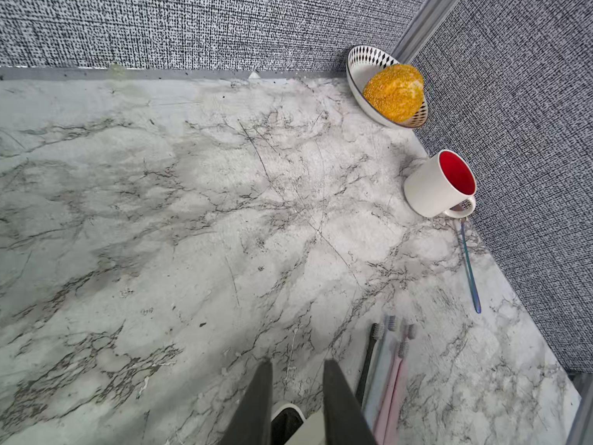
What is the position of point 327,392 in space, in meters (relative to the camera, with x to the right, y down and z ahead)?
(0.009, 0.047, 0.075)

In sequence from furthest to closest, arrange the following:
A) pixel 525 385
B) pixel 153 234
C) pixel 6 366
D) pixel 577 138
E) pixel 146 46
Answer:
pixel 577 138 → pixel 525 385 → pixel 146 46 → pixel 153 234 → pixel 6 366

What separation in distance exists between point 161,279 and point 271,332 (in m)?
0.125

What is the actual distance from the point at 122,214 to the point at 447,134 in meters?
0.636

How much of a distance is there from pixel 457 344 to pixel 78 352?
0.457m

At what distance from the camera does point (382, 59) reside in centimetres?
57.5

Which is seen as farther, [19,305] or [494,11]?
[494,11]

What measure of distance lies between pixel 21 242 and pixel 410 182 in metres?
0.501

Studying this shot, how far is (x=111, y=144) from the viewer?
11.36 inches

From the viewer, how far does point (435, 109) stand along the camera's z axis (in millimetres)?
595

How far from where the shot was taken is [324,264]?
0.341 m

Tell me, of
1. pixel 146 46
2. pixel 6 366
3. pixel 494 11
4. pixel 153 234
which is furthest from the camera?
pixel 494 11

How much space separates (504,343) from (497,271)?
12.5 cm

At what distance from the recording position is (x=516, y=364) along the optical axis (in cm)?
41.7

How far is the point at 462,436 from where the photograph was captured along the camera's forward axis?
32.6 cm

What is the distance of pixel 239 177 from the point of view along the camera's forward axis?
341 mm

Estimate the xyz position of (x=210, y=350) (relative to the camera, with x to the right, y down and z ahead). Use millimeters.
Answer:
(-84, 117, 251)

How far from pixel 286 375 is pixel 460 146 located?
0.569 m

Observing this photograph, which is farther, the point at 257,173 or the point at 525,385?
the point at 525,385

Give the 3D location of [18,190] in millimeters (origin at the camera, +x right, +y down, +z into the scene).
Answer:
(-257, -28, 238)

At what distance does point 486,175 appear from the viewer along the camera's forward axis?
54.8 cm

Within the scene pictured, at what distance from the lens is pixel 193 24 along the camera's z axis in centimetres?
36.0

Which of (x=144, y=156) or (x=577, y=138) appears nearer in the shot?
(x=144, y=156)
